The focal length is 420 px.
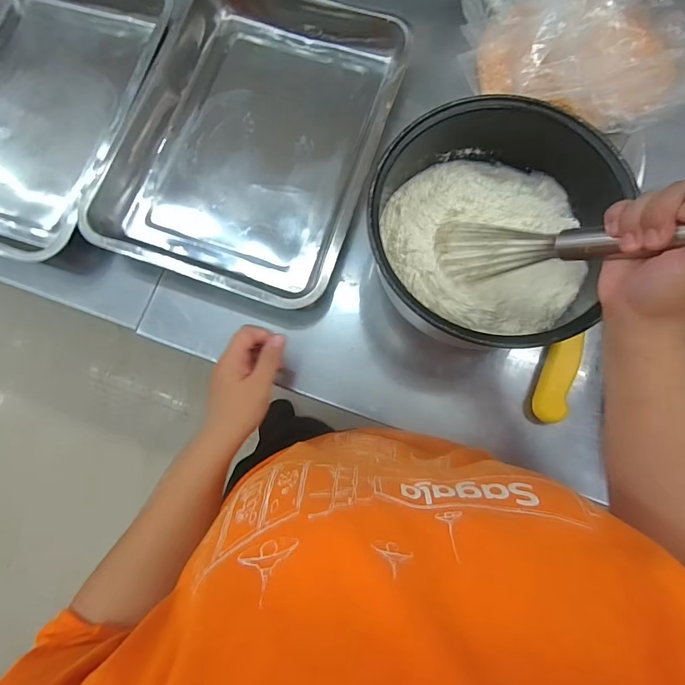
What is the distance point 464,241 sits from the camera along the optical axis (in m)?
0.447

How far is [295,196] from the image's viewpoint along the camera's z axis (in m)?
0.505

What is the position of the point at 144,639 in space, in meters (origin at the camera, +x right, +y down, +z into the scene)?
(-0.094, 0.139, 0.208)

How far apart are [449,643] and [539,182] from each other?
44.2 centimetres

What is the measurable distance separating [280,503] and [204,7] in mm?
602

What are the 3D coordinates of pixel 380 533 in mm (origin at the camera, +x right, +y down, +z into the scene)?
(20, 96, 222)

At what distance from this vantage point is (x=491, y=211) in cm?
45.2

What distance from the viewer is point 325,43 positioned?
0.537m

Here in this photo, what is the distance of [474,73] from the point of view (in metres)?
0.520

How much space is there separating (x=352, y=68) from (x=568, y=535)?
1.848ft

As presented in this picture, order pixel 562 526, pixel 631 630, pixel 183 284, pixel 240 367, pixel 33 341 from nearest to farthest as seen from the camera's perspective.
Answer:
pixel 631 630, pixel 562 526, pixel 240 367, pixel 183 284, pixel 33 341

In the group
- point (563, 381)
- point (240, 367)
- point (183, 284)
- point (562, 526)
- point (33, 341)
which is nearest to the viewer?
point (562, 526)

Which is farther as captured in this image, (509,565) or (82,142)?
(82,142)

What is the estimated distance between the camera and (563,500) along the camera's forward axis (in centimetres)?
24.7

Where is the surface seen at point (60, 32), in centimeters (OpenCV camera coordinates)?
(-38.8, -42.6, 55.9)

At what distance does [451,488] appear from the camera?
25.8 cm

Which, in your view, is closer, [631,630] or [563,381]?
[631,630]

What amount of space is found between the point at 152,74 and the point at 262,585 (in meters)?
0.556

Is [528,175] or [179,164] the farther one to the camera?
[179,164]

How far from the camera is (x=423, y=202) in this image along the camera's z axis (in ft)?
1.459

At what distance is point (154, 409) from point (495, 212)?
1.292 metres

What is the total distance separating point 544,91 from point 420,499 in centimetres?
47.0

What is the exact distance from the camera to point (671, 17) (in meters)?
0.428
